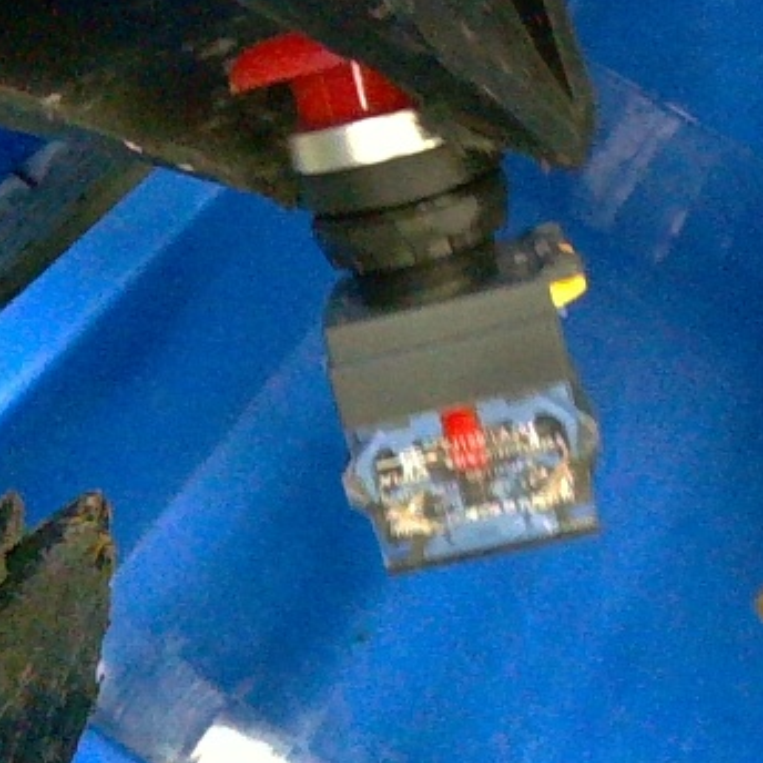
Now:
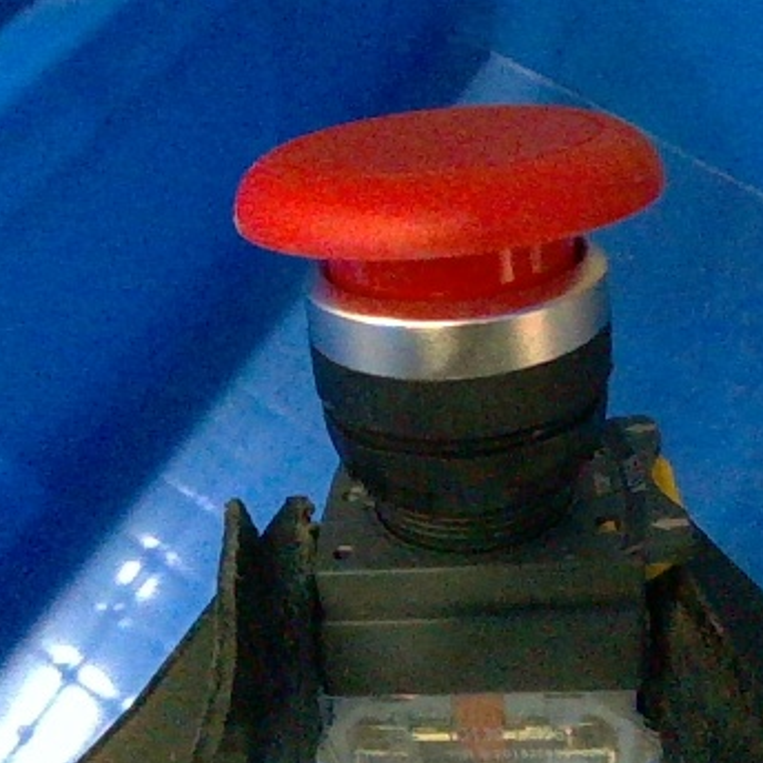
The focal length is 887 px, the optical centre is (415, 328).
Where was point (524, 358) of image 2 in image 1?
moved
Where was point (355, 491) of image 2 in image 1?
on the gripper
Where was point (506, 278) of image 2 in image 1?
moved
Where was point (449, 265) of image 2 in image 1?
moved
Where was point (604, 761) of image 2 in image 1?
moved
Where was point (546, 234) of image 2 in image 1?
moved
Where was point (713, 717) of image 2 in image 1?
on the gripper
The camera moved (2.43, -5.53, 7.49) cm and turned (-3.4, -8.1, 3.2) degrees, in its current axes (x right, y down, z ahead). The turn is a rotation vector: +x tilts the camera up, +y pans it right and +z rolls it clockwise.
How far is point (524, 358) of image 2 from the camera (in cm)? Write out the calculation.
Match in image 1: it moved, so can't triangulate
Depth by eye ≈ 7.5 cm
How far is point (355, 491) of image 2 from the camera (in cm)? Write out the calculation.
Match in image 1: it moves with the camera, so can't triangulate
Depth by eye ≈ 9.3 cm
